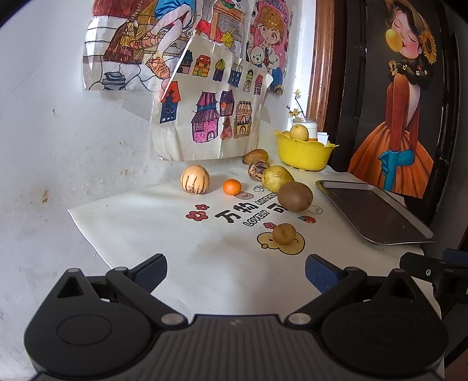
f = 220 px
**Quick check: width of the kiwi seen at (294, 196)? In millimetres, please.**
~58 mm.

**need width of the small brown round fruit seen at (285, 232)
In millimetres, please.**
~31 mm.

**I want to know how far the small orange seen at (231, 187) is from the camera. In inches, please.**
~15.3 in.

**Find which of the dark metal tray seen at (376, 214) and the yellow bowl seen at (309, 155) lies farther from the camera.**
The yellow bowl.

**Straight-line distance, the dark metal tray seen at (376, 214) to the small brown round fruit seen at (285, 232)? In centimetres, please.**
~27.0 cm.

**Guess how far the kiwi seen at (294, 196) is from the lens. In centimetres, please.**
~34.8 cm.

